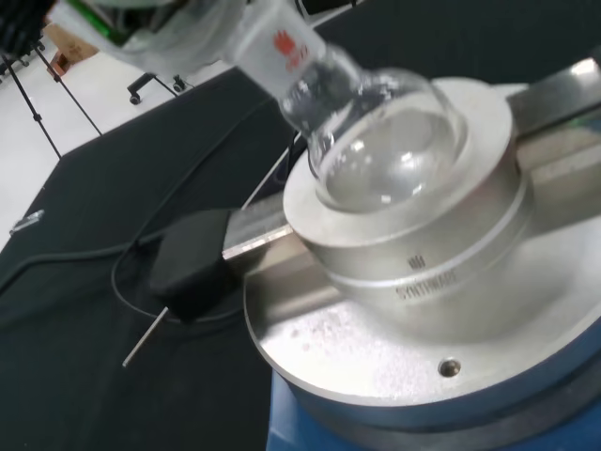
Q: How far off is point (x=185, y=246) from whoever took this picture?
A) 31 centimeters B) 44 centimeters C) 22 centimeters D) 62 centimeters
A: C)
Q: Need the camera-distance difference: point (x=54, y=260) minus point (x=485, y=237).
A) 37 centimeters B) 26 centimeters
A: A)
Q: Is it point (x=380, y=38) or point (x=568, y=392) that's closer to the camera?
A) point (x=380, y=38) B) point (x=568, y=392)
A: B)
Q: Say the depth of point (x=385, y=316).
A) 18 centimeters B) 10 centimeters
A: A)
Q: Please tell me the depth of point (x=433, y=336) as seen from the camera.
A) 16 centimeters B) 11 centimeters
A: A)
